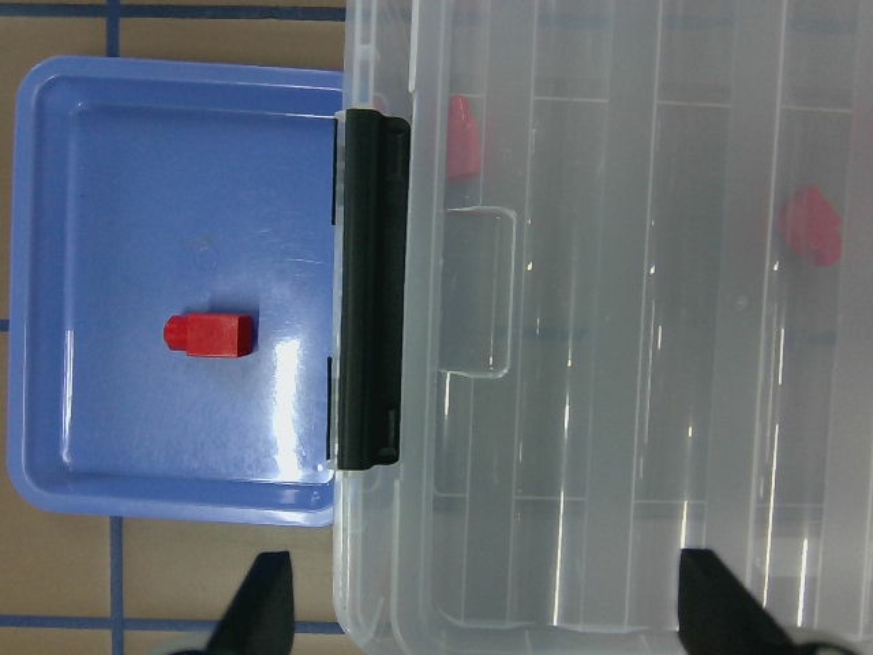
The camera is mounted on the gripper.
**Question:** pointing at the small red plastic block at (205, 335): required horizontal and vertical move
(Unit: centimetres) Number only. Use signs: + is left and up.
**Answer:** (+18.3, +2.2)

**Question:** Would the hand remain short of the small red plastic block at (205, 335) following a 10 cm forward move along its axis? (Y/N)
**Answer:** Y.

